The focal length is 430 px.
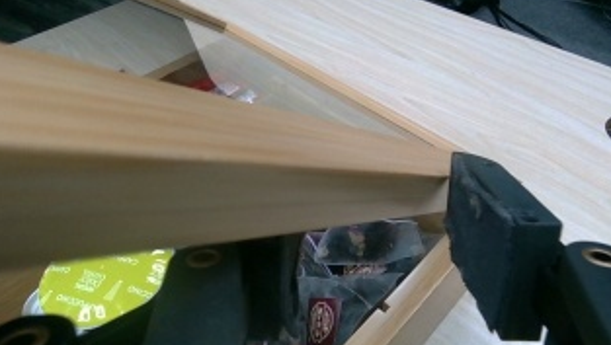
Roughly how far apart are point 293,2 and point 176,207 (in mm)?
503

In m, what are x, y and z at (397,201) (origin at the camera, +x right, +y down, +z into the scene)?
(0.020, 0.006, 0.090)

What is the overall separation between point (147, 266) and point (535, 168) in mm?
271

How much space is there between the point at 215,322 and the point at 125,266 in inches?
5.56

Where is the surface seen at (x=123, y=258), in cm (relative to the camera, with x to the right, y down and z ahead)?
(-7.6, 3.6, 18.6)

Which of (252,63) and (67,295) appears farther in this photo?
(252,63)

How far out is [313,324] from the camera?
0.584 feet

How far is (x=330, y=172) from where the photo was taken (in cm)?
6.9

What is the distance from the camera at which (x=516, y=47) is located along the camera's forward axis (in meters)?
0.416

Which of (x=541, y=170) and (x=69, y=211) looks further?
(x=541, y=170)

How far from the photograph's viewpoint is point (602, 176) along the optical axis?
29.6 cm

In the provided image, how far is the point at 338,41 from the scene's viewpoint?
44.2cm

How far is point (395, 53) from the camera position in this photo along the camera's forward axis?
42.2 cm

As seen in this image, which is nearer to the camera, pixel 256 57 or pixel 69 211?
pixel 69 211

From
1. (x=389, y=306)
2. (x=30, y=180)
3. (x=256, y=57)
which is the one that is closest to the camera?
(x=30, y=180)

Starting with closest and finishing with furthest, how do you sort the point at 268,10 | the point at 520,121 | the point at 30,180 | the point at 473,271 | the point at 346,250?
1. the point at 30,180
2. the point at 473,271
3. the point at 346,250
4. the point at 520,121
5. the point at 268,10

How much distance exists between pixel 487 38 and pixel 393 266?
1.083 ft

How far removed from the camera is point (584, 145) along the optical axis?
31.8 cm

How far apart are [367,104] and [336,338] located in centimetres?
12.7

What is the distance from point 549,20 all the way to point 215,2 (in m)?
1.614

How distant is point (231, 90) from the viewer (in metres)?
0.289

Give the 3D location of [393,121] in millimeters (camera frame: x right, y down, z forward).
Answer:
(48, -27, 226)

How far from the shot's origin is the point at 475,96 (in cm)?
36.7
